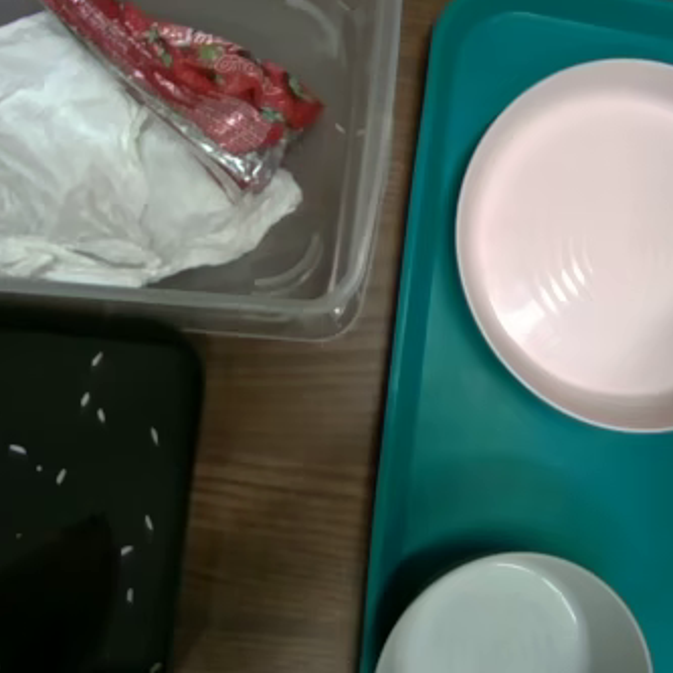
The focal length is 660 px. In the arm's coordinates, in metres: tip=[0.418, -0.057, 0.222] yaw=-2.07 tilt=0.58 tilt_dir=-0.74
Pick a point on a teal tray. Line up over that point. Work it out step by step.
Teal tray: at (506, 477)
Going straight down, the gripper lands at: (357, 431)
Offset right in the image: about 0.074 m
Offset up in the image: about -0.022 m
Image right, in the arm's axes = (cos(yaw), sin(yaw)) = (cos(-2.07), sin(-2.07)) = (-0.479, -0.878)
Image up, in the arm's axes = (-sin(yaw), cos(yaw)) = (0.878, -0.479)
Move = offset right * image right + offset up * image up = 0.074 * (-0.479, -0.878) + (-0.022) * (0.878, -0.479) = (-0.055, -0.054) m
New position = tip + move = (0.418, -0.057) + (-0.055, -0.054) = (0.363, -0.111) m
Length of the move = sqrt((-0.055)^2 + (-0.054)^2) = 0.077 m
Lined up already (within 0.02 m)? 0.077 >= 0.02, so no
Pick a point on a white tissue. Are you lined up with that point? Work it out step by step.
White tissue: at (13, 164)
Going straight down, the gripper lands at: (357, 431)
Offset right in the image: about -0.151 m
Offset up in the image: about 0.114 m
Image right, in the arm's axes = (cos(yaw), sin(yaw)) = (cos(-2.07), sin(-2.07)) = (-0.479, -0.878)
Image up, in the arm's axes = (-sin(yaw), cos(yaw)) = (0.878, -0.479)
Move = offset right * image right + offset up * image up = -0.151 * (-0.479, -0.878) + 0.114 * (0.878, -0.479) = (0.172, 0.078) m
New position = tip + move = (0.418, -0.057) + (0.172, 0.078) = (0.590, 0.021) m
Length of the move = sqrt(0.172^2 + 0.078^2) = 0.189 m
Lined up (within 0.02 m)? 0.189 >= 0.02, so no
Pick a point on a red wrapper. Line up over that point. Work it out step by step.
Red wrapper: at (227, 98)
Going straight down, the gripper lands at: (357, 431)
Offset right in the image: about -0.062 m
Offset up in the image: about 0.146 m
Image right, in the arm's axes = (cos(yaw), sin(yaw)) = (cos(-2.07), sin(-2.07)) = (-0.479, -0.878)
Image up, in the arm's axes = (-sin(yaw), cos(yaw)) = (0.878, -0.479)
Move = offset right * image right + offset up * image up = -0.062 * (-0.479, -0.878) + 0.146 * (0.878, -0.479) = (0.158, -0.015) m
New position = tip + move = (0.418, -0.057) + (0.158, -0.015) = (0.576, -0.072) m
Length of the move = sqrt(0.158^2 + (-0.015)^2) = 0.159 m
Lined up already (within 0.02 m)? 0.159 >= 0.02, so no
